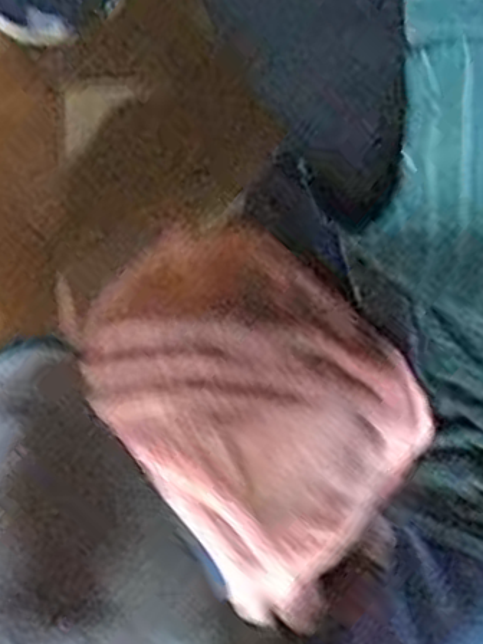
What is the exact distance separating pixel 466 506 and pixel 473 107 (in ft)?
1.03

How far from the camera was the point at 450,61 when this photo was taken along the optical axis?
27.6 cm

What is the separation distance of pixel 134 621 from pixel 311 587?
0.33m

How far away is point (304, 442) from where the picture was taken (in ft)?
1.67

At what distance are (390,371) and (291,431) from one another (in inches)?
3.33

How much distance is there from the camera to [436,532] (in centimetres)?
53.9

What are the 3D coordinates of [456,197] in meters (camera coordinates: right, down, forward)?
(0.073, -0.041, 0.327)

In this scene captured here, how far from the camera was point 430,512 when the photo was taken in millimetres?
551

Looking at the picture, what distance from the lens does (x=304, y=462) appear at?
1.674 ft

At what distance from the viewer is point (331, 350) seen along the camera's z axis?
52.9 cm

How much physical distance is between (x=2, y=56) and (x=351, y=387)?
10.24 inches

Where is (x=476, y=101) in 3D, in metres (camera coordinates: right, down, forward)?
(0.068, -0.063, 0.284)

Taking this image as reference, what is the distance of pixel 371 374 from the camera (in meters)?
0.55

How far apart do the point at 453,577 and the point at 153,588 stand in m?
0.32

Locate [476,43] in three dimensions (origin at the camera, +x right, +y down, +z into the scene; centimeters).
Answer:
(6.4, -7.4, 26.9)

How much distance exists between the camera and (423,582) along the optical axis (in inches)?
20.51

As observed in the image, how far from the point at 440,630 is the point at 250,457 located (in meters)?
0.14

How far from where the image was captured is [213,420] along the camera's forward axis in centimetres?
47.6
